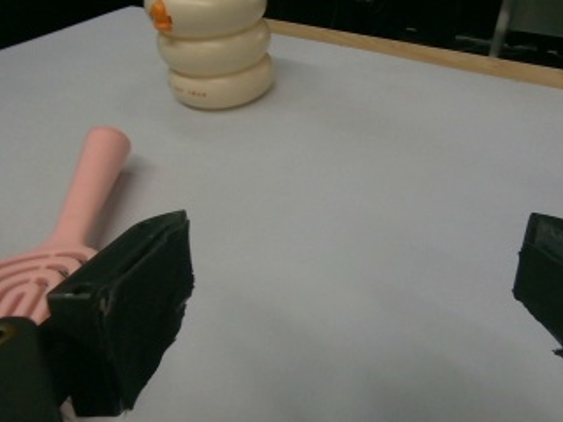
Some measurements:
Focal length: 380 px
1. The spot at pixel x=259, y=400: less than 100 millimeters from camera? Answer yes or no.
no
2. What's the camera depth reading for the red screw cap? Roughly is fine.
red screw cap not found
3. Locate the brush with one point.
x=65, y=238
